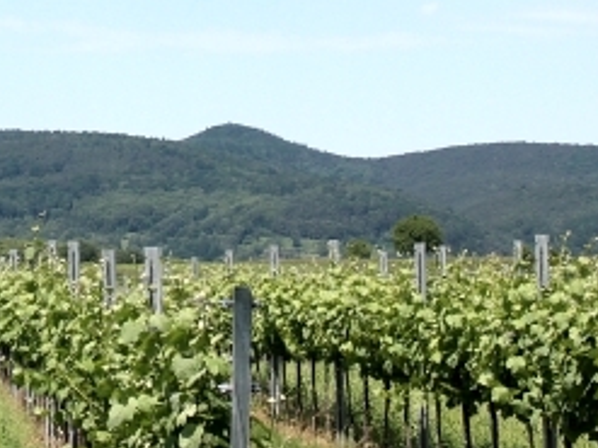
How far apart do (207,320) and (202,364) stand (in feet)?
2.04

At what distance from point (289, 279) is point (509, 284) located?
266 inches

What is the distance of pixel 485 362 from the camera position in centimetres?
1276

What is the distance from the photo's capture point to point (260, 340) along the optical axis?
19224 mm

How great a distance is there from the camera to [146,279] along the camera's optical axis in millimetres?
10804

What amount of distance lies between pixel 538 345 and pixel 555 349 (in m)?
0.35

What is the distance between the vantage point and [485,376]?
12.5m

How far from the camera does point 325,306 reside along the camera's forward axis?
17041 millimetres

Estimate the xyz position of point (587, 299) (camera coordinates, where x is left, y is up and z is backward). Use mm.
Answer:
(-1827, -491, -11463)

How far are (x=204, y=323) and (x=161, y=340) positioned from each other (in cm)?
24

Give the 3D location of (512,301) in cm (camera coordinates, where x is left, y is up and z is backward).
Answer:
(-148, -56, -1244)

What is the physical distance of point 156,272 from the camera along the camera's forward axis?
9418 mm

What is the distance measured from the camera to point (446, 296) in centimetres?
1428

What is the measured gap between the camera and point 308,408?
22.3 metres

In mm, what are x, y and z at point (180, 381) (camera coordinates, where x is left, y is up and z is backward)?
(585, -782, -8206)

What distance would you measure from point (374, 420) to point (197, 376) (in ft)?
41.7

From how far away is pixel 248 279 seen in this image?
20.8m

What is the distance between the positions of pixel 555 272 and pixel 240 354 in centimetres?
643
